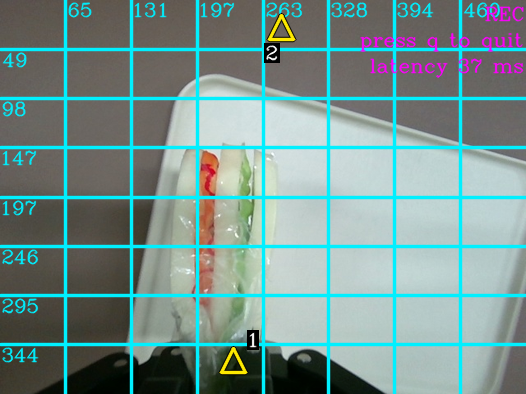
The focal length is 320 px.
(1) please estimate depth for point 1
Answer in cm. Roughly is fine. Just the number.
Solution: 12
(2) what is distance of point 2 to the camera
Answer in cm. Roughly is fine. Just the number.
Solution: 28
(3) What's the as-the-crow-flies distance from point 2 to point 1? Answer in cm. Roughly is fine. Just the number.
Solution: 27
